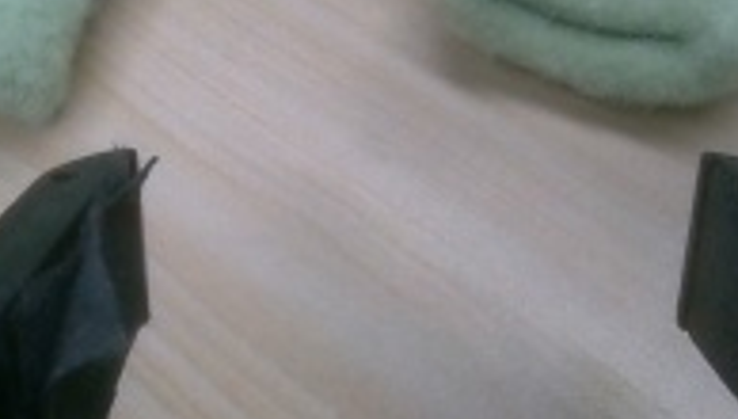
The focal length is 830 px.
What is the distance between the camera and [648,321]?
0.135 m

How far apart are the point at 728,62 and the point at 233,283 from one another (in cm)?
9.0

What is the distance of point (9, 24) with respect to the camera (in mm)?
153

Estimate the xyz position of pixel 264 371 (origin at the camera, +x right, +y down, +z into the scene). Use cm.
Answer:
(-1.7, 2.6, 13.6)

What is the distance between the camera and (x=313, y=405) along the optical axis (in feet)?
0.436

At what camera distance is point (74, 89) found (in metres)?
0.163

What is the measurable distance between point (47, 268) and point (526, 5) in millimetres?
101

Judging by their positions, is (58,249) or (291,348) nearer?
(58,249)

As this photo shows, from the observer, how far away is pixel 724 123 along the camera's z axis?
149 millimetres

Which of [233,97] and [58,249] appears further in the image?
[233,97]

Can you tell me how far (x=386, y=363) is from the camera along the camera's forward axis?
0.135 metres

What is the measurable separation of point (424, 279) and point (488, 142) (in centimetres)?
2.9

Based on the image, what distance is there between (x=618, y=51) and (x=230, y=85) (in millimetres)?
73

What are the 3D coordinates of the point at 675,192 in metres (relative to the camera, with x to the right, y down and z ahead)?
(0.052, -0.003, 0.144)

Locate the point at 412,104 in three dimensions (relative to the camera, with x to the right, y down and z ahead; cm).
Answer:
(0.8, -2.0, 15.6)

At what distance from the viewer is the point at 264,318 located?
0.459 feet

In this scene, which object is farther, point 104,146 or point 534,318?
point 104,146

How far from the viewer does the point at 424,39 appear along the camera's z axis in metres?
0.162

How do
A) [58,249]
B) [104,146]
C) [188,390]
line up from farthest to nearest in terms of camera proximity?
[104,146] → [188,390] → [58,249]

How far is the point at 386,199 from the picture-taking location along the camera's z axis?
0.147 meters

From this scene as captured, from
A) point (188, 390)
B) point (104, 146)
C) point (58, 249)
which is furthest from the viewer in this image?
point (104, 146)

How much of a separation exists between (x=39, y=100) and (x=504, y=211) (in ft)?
0.295
